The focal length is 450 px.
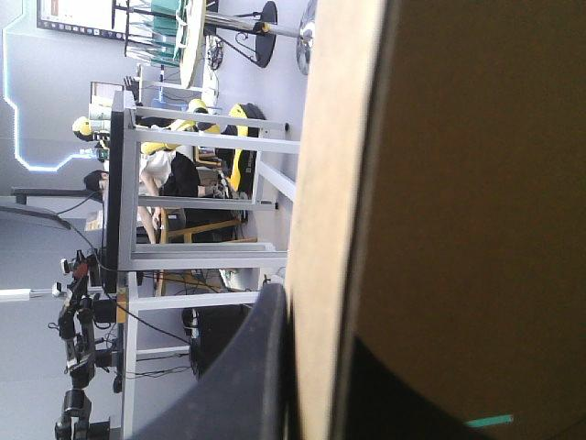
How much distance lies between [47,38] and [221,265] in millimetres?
2982

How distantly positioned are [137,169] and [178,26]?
97.7 cm

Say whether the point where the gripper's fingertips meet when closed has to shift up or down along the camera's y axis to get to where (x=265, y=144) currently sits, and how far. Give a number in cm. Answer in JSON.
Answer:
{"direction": "up", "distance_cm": 25.6}

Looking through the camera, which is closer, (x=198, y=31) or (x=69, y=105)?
(x=198, y=31)

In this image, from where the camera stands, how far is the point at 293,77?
8.407 feet

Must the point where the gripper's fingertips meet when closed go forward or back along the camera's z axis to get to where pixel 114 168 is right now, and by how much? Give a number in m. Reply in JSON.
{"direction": "forward", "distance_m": 1.460}

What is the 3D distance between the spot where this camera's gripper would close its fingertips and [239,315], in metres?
2.25

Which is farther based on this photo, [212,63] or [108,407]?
[212,63]

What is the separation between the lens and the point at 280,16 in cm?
269.9

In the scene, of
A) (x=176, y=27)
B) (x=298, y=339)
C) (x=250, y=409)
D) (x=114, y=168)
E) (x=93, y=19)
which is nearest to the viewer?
(x=250, y=409)

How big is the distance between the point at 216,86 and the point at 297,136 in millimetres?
1642

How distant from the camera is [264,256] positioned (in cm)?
215.4

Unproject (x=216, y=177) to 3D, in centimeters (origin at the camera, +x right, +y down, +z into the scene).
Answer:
(-52.8, -14.4, 327.4)

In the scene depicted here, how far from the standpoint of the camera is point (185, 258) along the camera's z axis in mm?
1906

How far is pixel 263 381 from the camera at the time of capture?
73 millimetres

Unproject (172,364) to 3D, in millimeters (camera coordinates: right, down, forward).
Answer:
(-659, 943, 2570)

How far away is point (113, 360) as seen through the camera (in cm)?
202.1

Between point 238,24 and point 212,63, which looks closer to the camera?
point 238,24

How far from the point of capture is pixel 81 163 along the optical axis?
4178mm

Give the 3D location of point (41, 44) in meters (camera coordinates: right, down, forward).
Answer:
(-2.061, -1.272, 3.807)

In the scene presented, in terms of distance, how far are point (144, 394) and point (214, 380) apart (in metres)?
2.71

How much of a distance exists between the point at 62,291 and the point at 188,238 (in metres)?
1.33

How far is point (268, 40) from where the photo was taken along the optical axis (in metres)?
2.84

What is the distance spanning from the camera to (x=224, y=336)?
2.24 meters

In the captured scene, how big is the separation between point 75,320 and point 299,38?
68.06 inches

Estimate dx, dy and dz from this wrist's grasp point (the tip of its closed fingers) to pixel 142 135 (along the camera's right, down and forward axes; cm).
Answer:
(-52.3, -25.2, 149.1)

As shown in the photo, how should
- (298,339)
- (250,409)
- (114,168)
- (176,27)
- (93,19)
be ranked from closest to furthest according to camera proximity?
(250,409) < (298,339) < (114,168) < (176,27) < (93,19)
